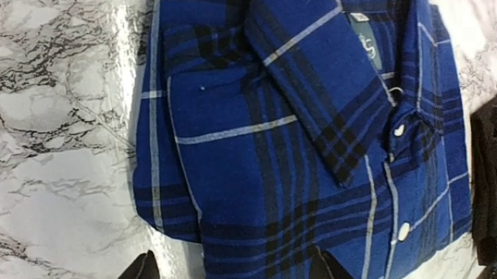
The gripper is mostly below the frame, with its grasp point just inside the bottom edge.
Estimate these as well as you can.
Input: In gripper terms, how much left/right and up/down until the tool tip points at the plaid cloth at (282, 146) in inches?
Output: Shift 0.9 inches right and 0.5 inches up.
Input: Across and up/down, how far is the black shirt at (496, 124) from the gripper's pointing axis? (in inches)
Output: Go 13.7 inches right and 2.5 inches down.
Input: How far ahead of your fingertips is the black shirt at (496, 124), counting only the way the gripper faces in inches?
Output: 8.3 inches from the fingertips.
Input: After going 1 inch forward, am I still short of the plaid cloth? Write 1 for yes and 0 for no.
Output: 1
